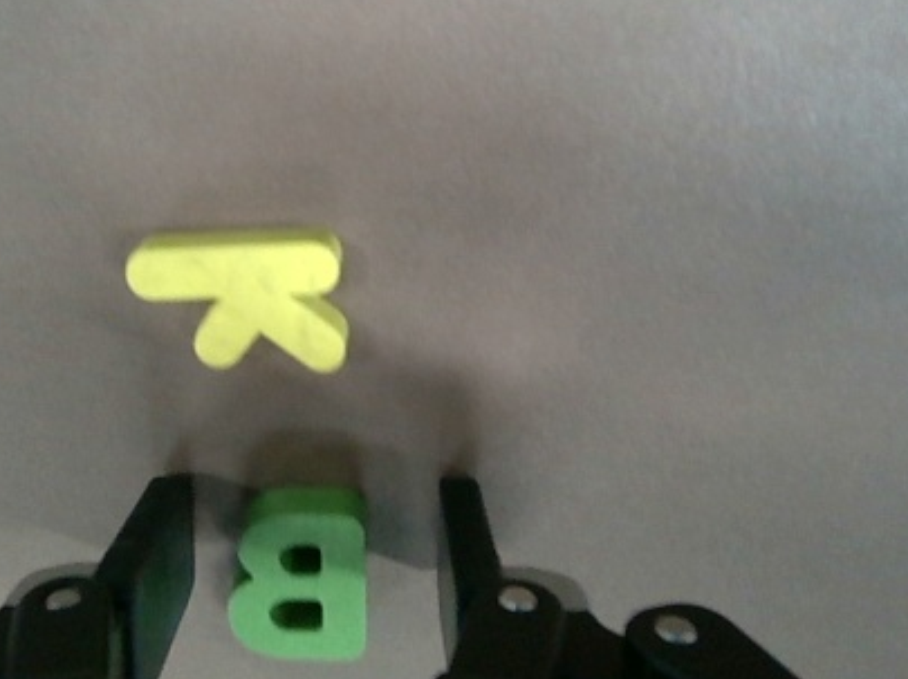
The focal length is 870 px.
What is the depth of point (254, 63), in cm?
13.3
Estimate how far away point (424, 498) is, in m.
0.155
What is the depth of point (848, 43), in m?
0.130
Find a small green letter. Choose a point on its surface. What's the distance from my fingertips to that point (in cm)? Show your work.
Where the fingertips would meet: at (311, 557), depth: about 16.4 cm
Small green letter: at (297, 606), depth: about 16.0 cm
Ahead = object depth - fingertip depth = 16.0 - 16.4 = -0.4 cm
Right of the fingertips: about -0.2 cm
Down from the fingertips: about 0.7 cm
Total distance = sqrt(ahead^2 + right^2 + down^2) = sqrt((-0.4)^2 + (-0.2)^2 + 0.7^2) = 0.8 cm
